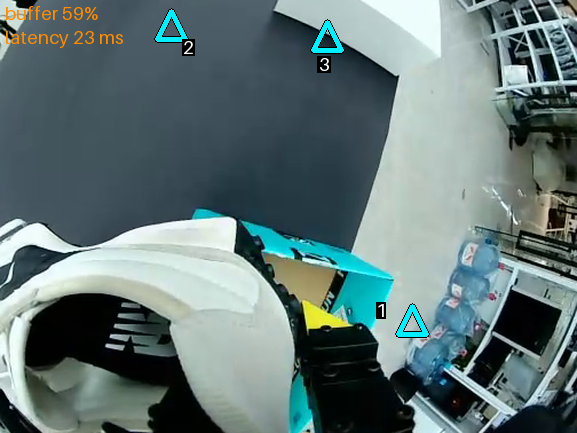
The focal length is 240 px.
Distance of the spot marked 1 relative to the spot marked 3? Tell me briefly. About 83.0 inches, straight-line.
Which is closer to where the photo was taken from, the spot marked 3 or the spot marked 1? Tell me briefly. Closer: the spot marked 3
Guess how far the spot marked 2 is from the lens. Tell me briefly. I'd say 11.5 inches.
